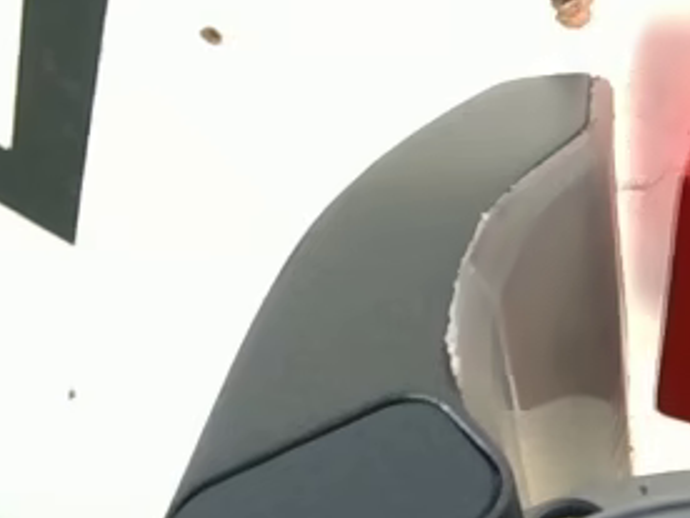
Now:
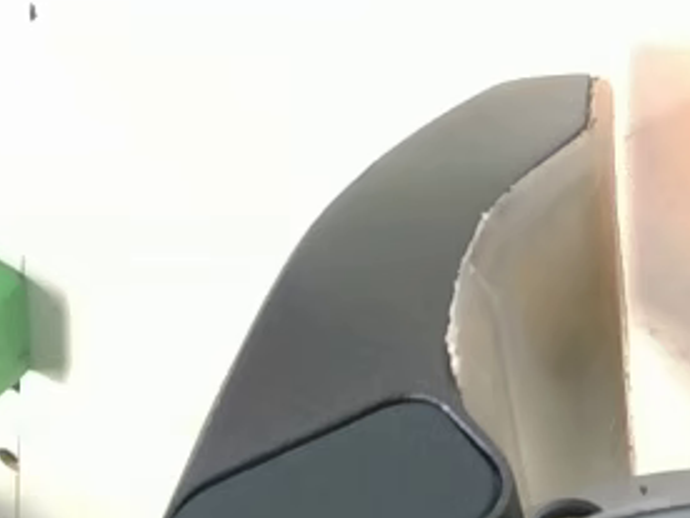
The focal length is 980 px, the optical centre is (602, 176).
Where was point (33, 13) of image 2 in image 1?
[71, 395]
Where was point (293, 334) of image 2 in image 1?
on the gripper
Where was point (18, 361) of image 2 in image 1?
out of view
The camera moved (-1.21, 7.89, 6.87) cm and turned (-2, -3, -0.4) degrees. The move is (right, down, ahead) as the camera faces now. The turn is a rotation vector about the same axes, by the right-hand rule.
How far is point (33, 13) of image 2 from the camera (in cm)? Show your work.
Same point in image 1: (71, 395)
Lens distortion: small
With the camera's turn undone = (71, 395) rotated by (2, 3, 0.4) degrees = (138, 351)
Shift in y = 351 − 13 = 338 px
Pixels from centre = 351 − 176 = 175 px
Depth = (focal length × move down − pixels from centre × move ahead) / shift = (980 × 7.89 − 175 × 6.87) / 338 = (7732.2 − 1202.25) / 338 = 6529.95 / 338 = 19.3 cm
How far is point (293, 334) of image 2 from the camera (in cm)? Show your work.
Same point in image 1: it moves with the camera, so can't triangulate
Depth ≈ 8.1 cm
